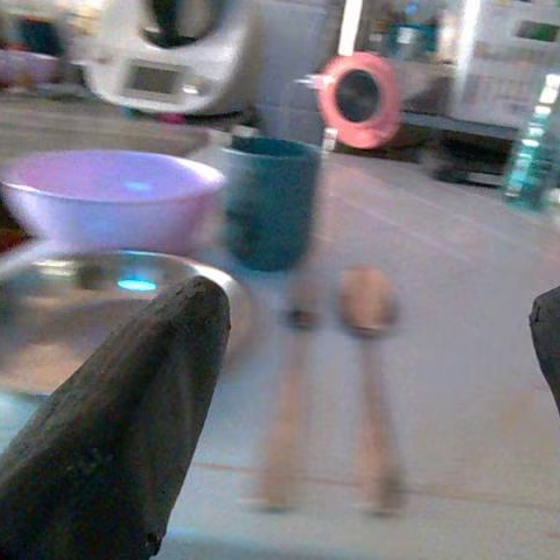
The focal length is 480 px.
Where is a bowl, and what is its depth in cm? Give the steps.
Position in the image: (8, 67)
Edges: (13, 85), (15, 51)
Span in pixels = sqrt((15 - 13)^2 + (85 - 51)^2) = 34 px
Actual span: about 6.8 cm
Depth = focal length * actual span / span in pixels = 480 * 6.8 / 34 = 96.0 cm
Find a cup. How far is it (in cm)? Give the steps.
Position in the image: (280, 233)
Edges: (223, 199), (313, 209)
Span in pixels = sqrt((313 - 223)^2 + (209 - 199)^2) = 91 px
Actual span: about 6.5 cm
Depth = focal length * actual span / span in pixels = 480 * 6.5 / 91 = 34.3 cm
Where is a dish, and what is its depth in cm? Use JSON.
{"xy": [42, 314], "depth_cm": 26.1}
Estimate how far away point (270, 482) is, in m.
0.19
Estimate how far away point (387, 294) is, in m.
0.36
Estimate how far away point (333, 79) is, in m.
0.76
